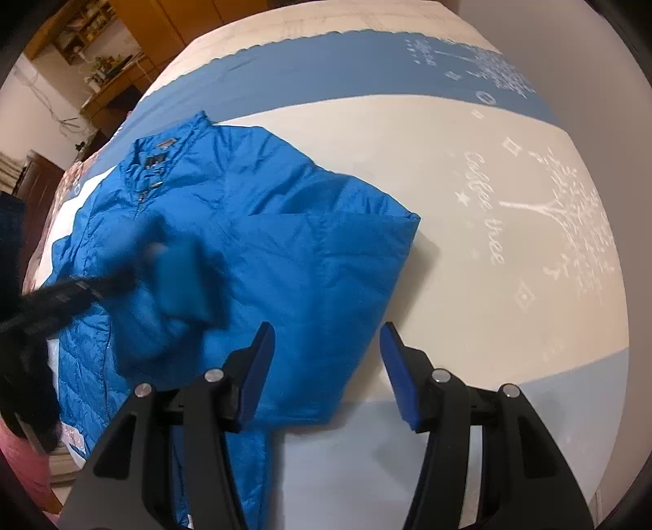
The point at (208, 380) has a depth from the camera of 7.0 centimetres.
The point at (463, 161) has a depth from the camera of 22.4 centimetres.
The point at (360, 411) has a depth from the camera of 17.8 centimetres.
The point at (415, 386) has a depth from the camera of 7.2 centimetres.
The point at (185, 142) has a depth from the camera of 28.3 centimetres.
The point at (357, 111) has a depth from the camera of 26.7 centimetres.
